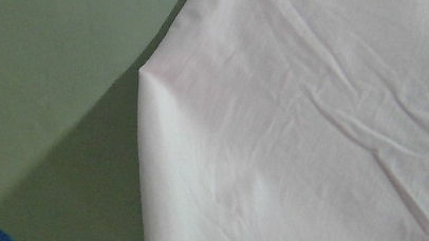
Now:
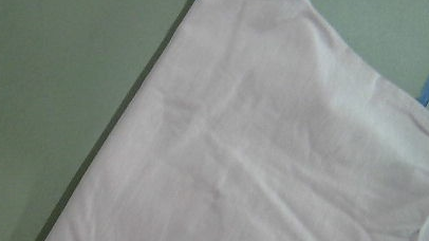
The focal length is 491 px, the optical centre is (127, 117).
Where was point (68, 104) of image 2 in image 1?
out of view
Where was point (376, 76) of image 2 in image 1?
out of view
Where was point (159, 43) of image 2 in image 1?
out of view
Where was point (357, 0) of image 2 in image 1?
out of view
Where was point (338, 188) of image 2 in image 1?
out of view
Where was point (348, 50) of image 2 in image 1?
out of view
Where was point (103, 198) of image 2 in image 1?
out of view
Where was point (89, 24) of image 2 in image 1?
out of view
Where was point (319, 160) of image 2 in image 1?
out of view
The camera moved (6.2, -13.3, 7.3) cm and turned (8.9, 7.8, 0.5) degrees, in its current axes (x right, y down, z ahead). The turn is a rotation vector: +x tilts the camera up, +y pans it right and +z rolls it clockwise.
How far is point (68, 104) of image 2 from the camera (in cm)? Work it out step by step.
Same point in image 1: out of view, so can't triangulate
Estimated depth ≈ 26.8 cm
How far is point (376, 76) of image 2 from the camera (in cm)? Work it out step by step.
Same point in image 1: out of view, so can't triangulate
Estimated depth ≈ 32.7 cm
